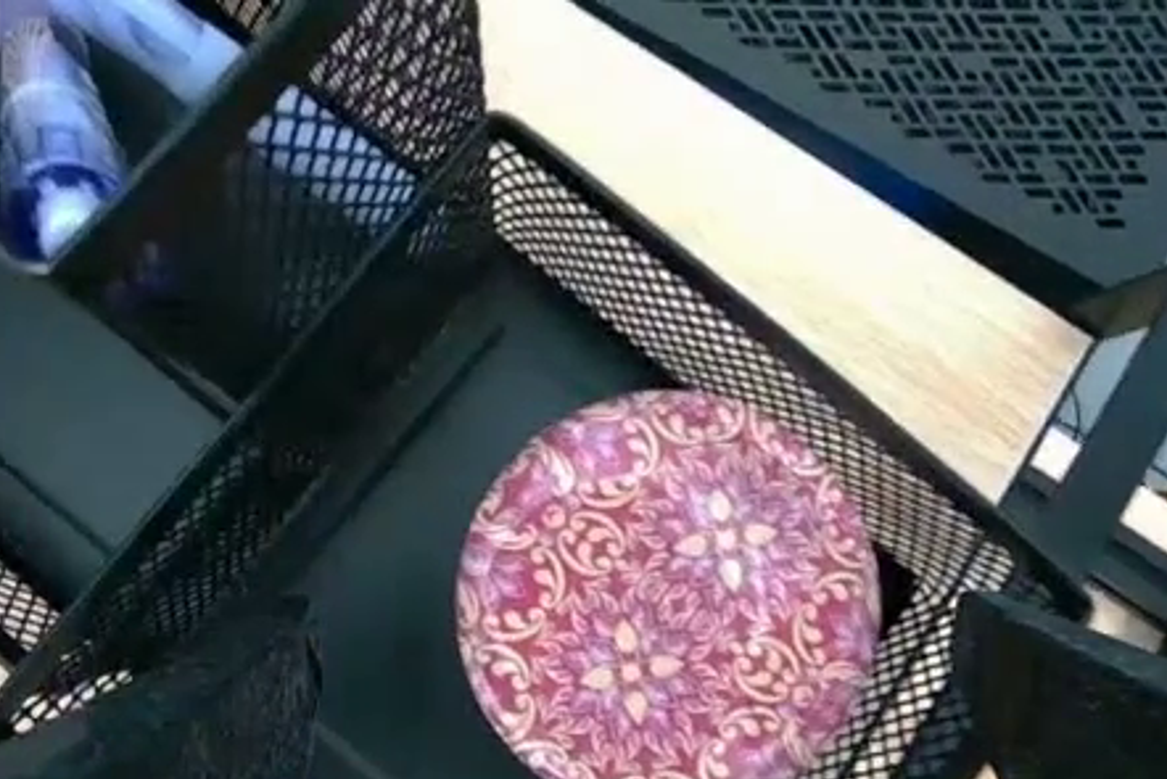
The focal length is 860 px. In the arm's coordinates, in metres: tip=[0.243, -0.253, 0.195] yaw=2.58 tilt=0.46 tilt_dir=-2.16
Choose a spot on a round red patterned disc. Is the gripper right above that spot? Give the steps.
Round red patterned disc: pixel (677, 595)
Going straight down, the gripper lands at: (633, 620)
Error right in the image ~ 0.006 m
Error up in the image ~ 0.004 m
Image right, in the arm's axes = (cos(yaw), sin(yaw)) = (cos(2.58), sin(2.58)) = (-0.846, 0.533)
Image up, in the arm's axes = (-sin(yaw), cos(yaw)) = (-0.533, -0.846)
Move = error right * image right + error up * image up = 0.006 * (-0.846, 0.533) + 0.004 * (-0.533, -0.846) = (-0.007, 0.000) m
Goal = tip + move = (0.243, -0.253) + (-0.007, 0.000) = (0.236, -0.253) m
Distance to move = sqrt((-0.007)**2 + 0.000**2) = 0.007 m
Lined up (within 0.02 m)? 0.007 < 0.02, so yes
